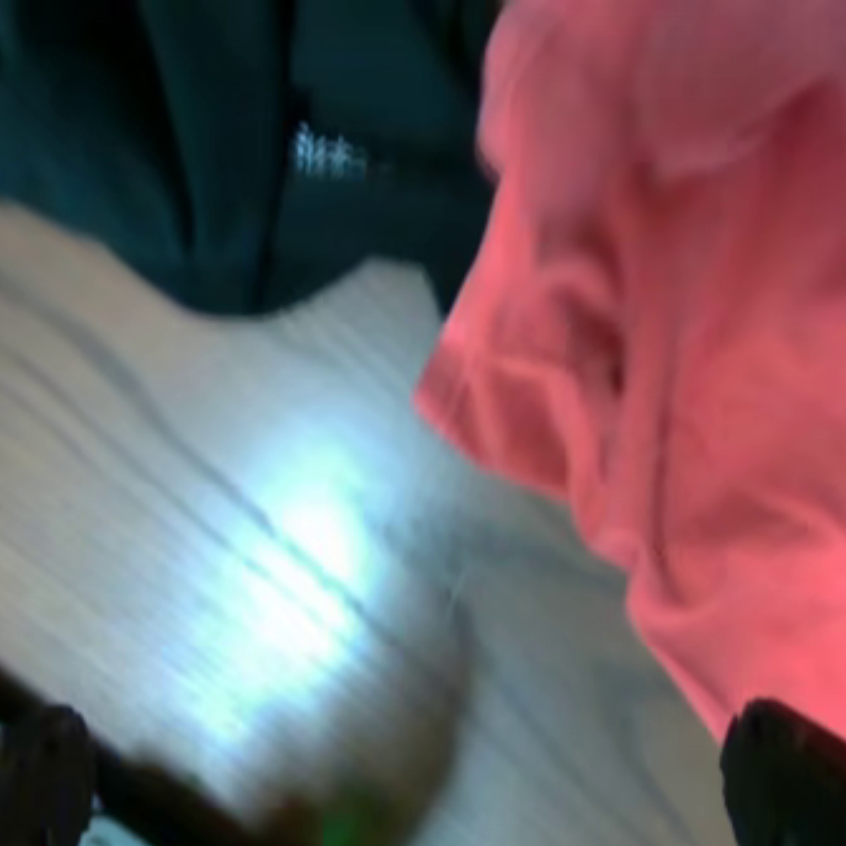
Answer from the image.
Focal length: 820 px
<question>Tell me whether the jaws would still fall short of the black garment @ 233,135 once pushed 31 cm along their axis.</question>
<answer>No.</answer>
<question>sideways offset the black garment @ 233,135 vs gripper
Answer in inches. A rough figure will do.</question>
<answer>Just about 2 in left.</answer>
